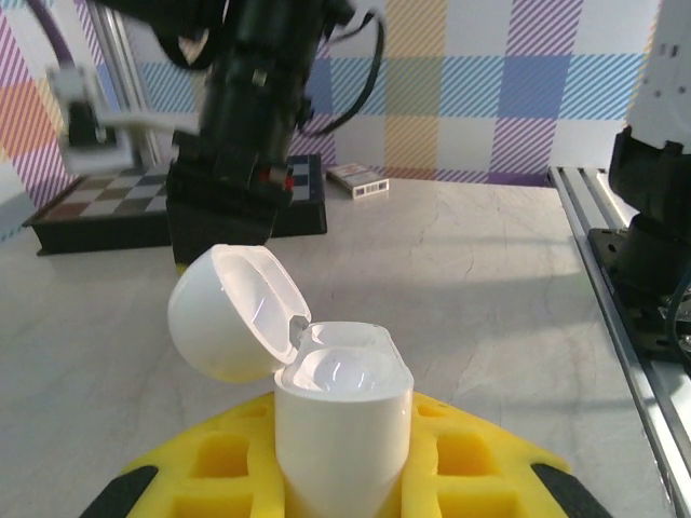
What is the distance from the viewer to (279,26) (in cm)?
22.7

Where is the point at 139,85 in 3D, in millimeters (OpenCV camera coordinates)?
(-366, -320, 770)

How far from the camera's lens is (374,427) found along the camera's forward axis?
0.181 ft

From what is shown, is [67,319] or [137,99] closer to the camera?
[67,319]

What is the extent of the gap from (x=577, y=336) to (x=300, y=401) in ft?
1.200

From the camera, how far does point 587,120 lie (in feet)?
2.044

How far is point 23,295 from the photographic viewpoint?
0.447 meters

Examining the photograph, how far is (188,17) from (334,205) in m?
0.376

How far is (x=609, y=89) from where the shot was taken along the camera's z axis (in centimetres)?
59.6

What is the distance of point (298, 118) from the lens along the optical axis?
0.257 meters

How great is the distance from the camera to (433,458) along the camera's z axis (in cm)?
6.1

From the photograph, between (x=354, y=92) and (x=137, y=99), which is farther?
(x=137, y=99)

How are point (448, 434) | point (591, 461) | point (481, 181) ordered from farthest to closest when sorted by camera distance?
1. point (481, 181)
2. point (591, 461)
3. point (448, 434)

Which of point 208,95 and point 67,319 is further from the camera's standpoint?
point 67,319

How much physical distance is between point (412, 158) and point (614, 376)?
19.20 inches

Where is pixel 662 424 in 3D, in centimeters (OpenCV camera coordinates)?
(21.8, 11.1, 28.3)

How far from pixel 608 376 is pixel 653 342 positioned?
55 mm

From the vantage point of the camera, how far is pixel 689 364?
319 millimetres

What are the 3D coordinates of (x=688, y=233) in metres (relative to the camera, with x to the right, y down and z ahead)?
(0.275, -0.021, 0.330)

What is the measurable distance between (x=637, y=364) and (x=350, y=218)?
0.343m

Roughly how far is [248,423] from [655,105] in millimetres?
370

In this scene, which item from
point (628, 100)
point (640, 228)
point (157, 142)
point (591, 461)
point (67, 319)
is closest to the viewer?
point (591, 461)

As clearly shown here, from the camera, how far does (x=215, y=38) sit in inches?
9.60
